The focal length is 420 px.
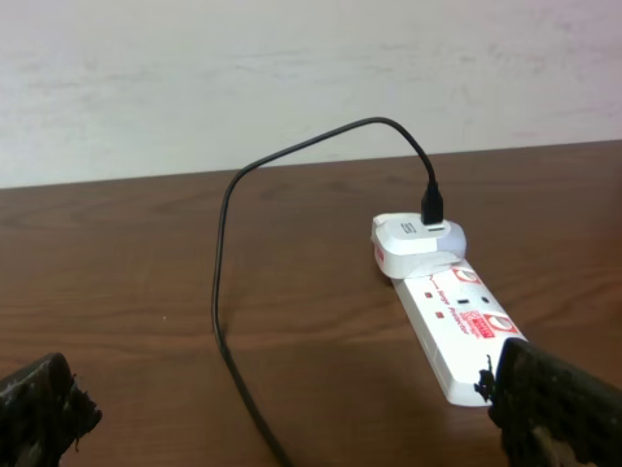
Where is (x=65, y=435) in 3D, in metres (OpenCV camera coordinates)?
(-0.052, 0.042, 0.084)

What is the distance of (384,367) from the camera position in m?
0.299

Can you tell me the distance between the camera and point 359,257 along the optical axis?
16.09 inches

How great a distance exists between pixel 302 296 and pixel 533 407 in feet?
0.935

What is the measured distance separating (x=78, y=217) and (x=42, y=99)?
176 millimetres

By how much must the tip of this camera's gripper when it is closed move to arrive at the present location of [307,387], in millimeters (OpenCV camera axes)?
(6, 69, 191)

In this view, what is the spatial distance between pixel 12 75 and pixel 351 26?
441 millimetres

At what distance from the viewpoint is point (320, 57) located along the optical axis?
54.7 cm

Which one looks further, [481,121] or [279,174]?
[481,121]

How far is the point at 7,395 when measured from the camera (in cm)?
6.8

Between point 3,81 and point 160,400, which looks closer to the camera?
point 160,400

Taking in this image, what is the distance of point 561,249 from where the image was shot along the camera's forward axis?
0.420m

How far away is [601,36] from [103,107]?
664 millimetres

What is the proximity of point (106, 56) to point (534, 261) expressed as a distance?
53.8 cm

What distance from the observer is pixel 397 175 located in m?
0.564

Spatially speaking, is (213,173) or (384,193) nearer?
(384,193)

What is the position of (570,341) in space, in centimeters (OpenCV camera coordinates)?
(18.8, 7.9, 32.1)

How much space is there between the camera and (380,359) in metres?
0.304

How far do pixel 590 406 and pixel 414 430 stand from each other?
0.208m

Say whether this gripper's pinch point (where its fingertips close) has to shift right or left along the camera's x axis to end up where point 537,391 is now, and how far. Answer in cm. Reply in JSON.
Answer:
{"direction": "right", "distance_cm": 5.2}

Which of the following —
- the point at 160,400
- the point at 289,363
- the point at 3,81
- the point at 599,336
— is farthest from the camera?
the point at 3,81

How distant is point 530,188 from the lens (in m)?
0.525

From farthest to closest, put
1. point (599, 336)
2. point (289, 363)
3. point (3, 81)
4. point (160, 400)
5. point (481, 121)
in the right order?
point (481, 121), point (3, 81), point (599, 336), point (289, 363), point (160, 400)

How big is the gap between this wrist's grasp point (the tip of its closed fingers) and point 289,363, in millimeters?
217

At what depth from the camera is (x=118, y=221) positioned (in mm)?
484

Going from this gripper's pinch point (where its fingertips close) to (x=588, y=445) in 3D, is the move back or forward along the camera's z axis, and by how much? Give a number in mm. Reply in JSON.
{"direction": "back", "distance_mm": 23}

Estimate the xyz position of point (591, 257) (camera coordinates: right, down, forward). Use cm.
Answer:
(25.8, 2.2, 41.0)
